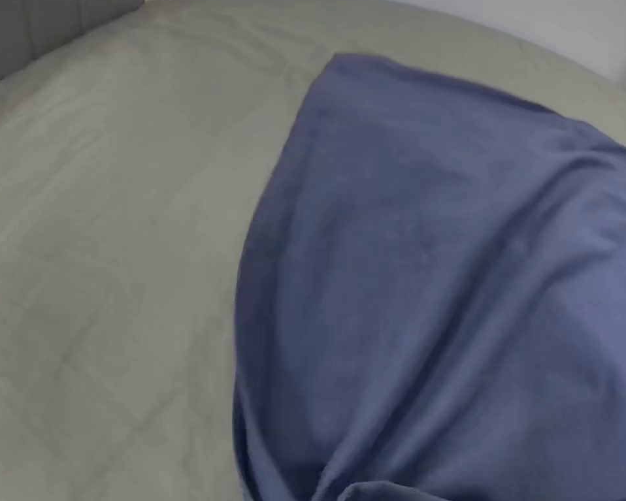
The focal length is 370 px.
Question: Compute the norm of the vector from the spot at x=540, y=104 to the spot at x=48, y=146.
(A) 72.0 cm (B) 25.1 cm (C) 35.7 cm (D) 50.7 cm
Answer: D

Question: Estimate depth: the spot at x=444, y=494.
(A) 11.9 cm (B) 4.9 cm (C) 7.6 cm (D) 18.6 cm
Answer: A

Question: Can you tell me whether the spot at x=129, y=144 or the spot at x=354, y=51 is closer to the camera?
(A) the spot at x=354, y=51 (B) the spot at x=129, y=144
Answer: B

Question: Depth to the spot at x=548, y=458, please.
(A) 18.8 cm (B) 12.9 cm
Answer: B

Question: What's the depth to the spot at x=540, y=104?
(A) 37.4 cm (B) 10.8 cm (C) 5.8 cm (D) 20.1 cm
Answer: A

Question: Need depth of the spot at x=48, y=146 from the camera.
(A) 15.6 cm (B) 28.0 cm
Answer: B

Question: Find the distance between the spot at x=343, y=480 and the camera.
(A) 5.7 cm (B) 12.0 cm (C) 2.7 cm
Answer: B

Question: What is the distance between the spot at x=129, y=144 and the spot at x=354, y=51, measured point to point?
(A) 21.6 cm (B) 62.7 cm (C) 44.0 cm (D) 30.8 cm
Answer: D

